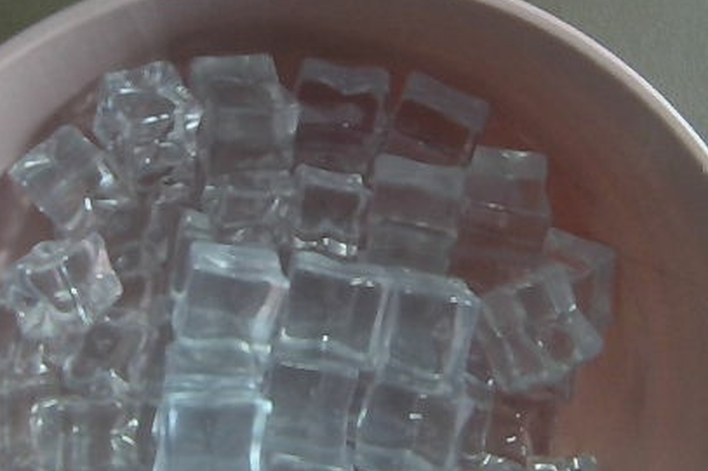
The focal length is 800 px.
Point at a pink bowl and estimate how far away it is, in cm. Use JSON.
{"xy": [687, 409], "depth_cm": 19.3}
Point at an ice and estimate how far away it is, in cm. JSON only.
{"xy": [437, 126], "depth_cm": 20.5}
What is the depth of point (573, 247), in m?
0.207
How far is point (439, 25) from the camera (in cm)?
16.9
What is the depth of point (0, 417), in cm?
19.6
